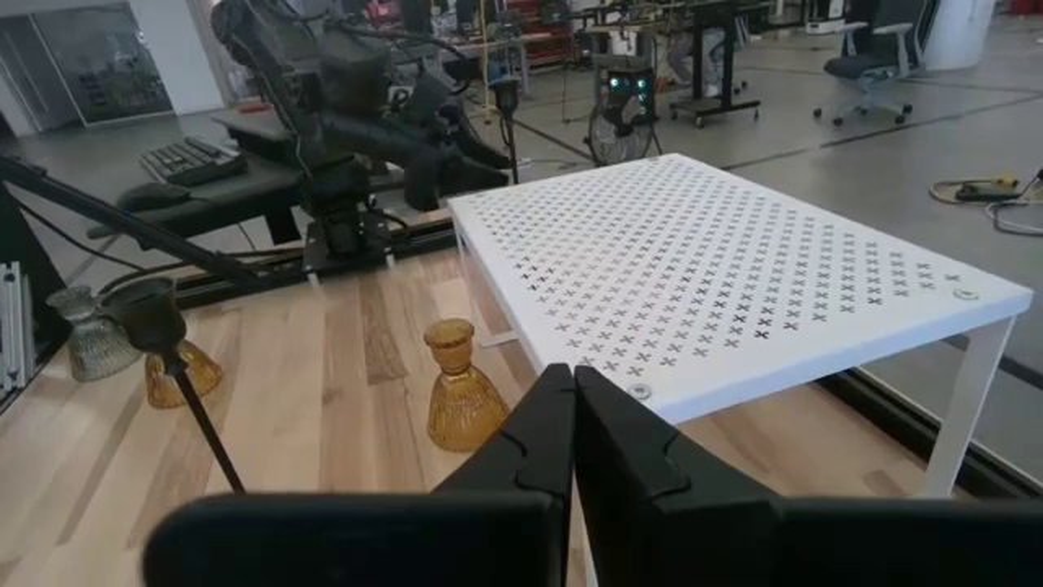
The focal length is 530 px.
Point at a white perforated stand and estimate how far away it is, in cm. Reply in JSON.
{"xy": [675, 278], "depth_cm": 29.3}
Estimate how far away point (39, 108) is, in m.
4.273
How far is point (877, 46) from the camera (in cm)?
374.5
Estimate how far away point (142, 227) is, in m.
0.654
